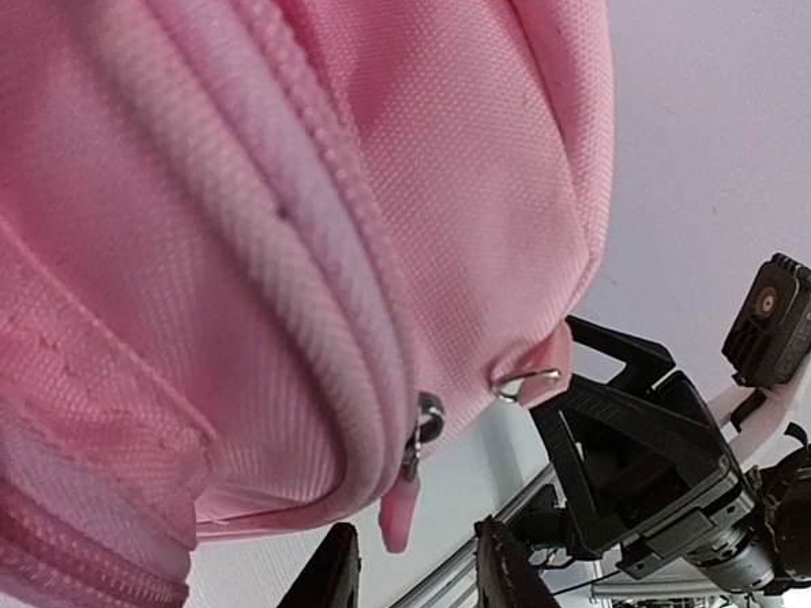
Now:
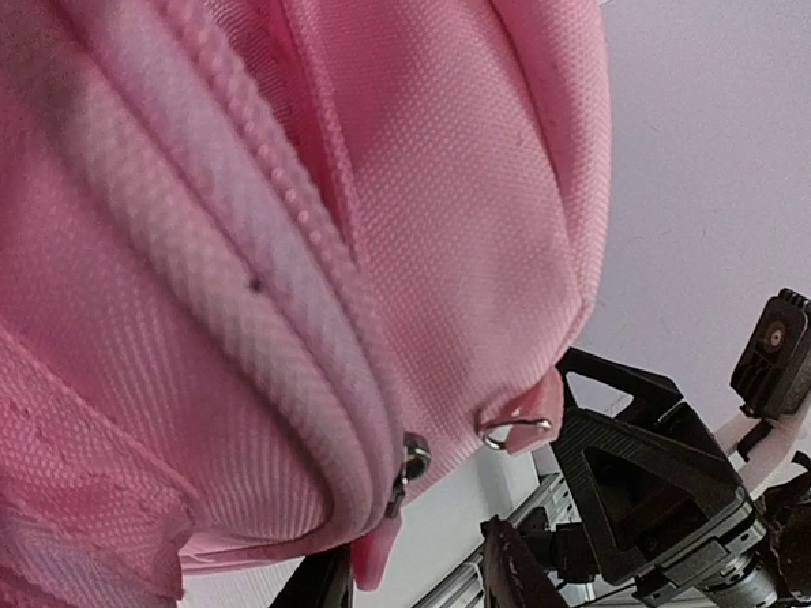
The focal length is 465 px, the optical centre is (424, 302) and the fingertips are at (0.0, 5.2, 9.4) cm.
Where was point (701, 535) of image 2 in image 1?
[684, 504]
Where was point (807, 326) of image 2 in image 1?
[798, 291]
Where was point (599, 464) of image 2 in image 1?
[592, 432]
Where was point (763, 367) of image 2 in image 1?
[754, 333]
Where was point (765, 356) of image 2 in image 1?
[756, 322]
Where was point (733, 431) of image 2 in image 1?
[727, 401]
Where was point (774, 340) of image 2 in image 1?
[766, 306]
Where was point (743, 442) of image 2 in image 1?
[736, 412]
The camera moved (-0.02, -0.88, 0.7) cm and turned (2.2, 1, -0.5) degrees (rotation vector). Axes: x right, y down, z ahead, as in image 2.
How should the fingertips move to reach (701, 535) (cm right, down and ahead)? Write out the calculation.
In image 1: (684, 504)
Lens distortion: too large to triangulate
Depth by eye ≈ 14.2 cm
Right of the camera ≈ 10.7 cm
Down from the camera ≈ 9.0 cm
From the fingertips = (right, down, depth) - fingertips = (10.7, 9.0, 14.2) - (0.0, 5.2, 9.4) = (10.7, 3.8, 4.8) cm
If I closed now, would that point be between the fingertips? no
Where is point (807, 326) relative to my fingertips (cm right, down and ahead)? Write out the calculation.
In image 1: (798, 291)
Lens distortion: too large to triangulate
Depth by eye ≈ 15.2 cm
Right of the camera ≈ 16.4 cm
Down from the camera ≈ 1.0 cm
From the fingertips = (right, down, depth) - fingertips = (16.4, 1.0, 15.2) - (0.0, 5.2, 9.4) = (16.4, -4.2, 5.8) cm
If I closed now, would that point be between the fingertips? no
